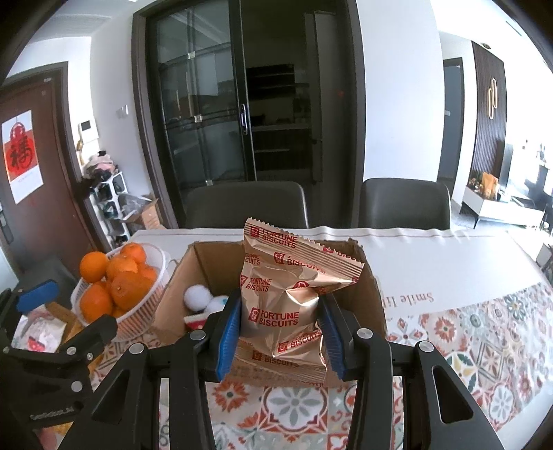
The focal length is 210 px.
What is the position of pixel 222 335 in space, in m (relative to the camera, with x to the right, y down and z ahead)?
(-0.022, 0.036, 0.072)

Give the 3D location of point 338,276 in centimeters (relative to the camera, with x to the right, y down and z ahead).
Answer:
(3.0, 1.9, 10.4)

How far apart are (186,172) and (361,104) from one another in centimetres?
131.4

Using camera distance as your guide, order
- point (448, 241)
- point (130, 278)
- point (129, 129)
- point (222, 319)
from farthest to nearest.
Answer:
point (129, 129) > point (448, 241) > point (130, 278) > point (222, 319)

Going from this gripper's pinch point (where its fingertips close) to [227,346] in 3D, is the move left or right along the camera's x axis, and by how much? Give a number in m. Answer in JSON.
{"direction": "left", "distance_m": 0.021}

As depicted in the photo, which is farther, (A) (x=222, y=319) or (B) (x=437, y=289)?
(B) (x=437, y=289)

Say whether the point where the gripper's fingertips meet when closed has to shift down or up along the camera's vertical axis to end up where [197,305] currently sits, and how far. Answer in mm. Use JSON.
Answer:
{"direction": "down", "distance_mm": 51}

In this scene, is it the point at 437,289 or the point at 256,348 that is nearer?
the point at 256,348

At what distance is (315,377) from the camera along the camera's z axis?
0.100 m

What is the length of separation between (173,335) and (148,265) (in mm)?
313

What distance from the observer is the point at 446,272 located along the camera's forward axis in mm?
385

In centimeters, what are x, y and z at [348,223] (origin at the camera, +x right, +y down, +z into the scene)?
(51.2, -11.1, 151.9)

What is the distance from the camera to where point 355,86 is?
95.5cm

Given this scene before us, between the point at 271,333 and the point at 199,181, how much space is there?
1616 mm

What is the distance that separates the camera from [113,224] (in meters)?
1.434

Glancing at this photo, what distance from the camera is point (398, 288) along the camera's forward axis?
0.375m

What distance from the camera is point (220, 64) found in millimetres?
1008

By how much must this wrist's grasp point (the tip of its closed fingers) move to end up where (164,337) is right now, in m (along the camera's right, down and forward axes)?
(-0.117, 0.063, 0.047)

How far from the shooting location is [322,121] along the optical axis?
51.23 inches

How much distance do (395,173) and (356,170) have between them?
28.1cm

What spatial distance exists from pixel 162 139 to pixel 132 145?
10.29 inches

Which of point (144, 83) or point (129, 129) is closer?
point (144, 83)

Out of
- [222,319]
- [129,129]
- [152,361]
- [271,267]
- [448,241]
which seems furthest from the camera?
[129,129]

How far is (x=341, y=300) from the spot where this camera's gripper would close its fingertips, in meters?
0.211

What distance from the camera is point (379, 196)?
58.8 centimetres

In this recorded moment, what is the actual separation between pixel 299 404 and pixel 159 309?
21.5 cm

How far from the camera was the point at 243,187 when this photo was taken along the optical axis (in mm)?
582
